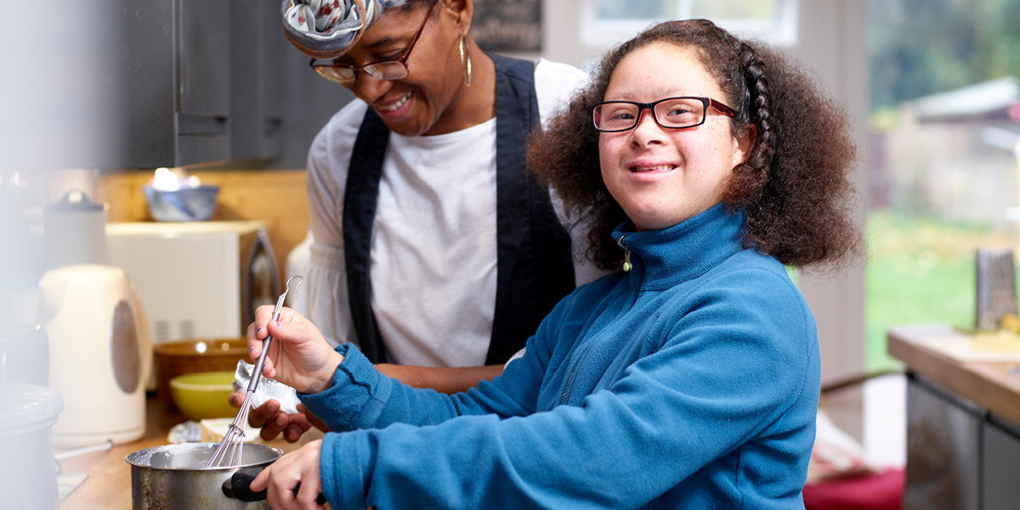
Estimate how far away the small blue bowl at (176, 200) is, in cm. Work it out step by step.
Edges: (143, 191), (218, 192)
Physical span: about 21.0 cm
Span in the image = sqrt((218 - 143)^2 + (192 - 191)^2) = 75 px
Focal length: about 920 px
Distance from the camera = focal length * physical span / span in the image = 920 * 21.0 / 75 = 257.6 cm
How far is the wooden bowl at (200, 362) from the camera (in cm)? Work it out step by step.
Edges: (154, 359), (248, 359)
Physical span: about 17.2 cm
Span in the image = 248 - 154 = 94 px
Distance from the camera = focal length * physical span / span in the image = 920 * 17.2 / 94 = 168.3 cm
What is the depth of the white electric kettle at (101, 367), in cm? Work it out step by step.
Edges: (91, 264), (112, 442)
Physical span: about 27.8 cm
Span in the image = sqrt((112 - 91)^2 + (442 - 264)^2) = 179 px
Distance from the camera = focal length * physical span / span in the image = 920 * 27.8 / 179 = 142.9 cm
